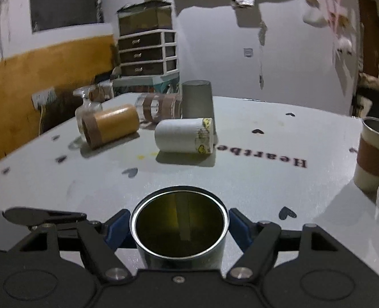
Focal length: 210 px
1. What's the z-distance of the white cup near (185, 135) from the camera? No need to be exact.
34 cm
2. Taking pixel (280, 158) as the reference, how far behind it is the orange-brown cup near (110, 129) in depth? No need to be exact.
6 cm
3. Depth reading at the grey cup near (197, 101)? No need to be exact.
40 cm
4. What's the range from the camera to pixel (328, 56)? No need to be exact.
87 cm
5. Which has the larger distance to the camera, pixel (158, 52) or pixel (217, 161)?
Pixel (158, 52)
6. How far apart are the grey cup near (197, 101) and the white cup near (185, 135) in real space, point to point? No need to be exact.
9 cm
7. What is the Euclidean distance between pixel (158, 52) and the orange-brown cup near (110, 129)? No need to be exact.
85 cm
